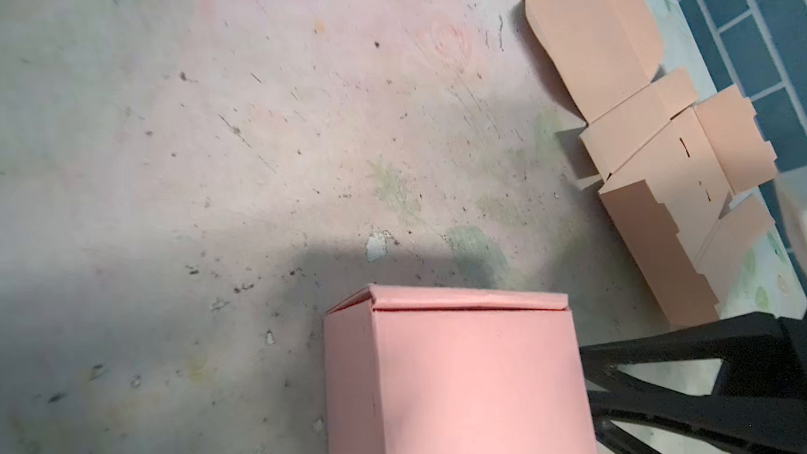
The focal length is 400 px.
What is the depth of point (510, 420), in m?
0.15
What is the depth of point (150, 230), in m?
0.14
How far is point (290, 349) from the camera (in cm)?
15.6
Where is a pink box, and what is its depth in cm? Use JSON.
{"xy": [454, 379], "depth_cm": 13.8}
